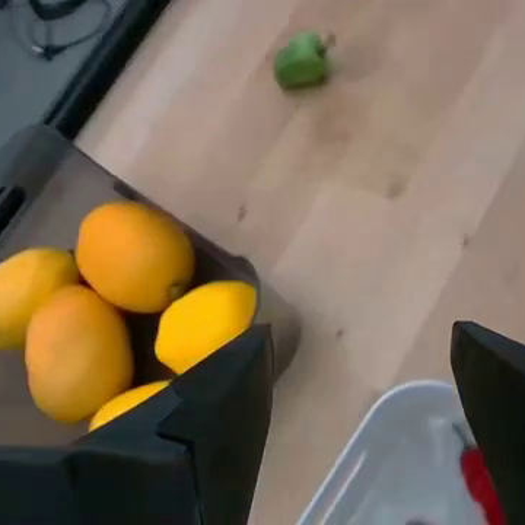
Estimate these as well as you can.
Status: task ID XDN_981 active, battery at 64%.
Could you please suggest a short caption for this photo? Yellow-orange fruit and peppers on a wooden table
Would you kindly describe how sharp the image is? Slightly soft and blurry
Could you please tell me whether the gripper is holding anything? The gripper's jaws are open and don't appear to be holding anything.
How far should the jaws open to grab the lemons near (123, 298) in cm? A rough figure will do. 7 cm
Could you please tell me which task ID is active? The active task ID is XDN_981.
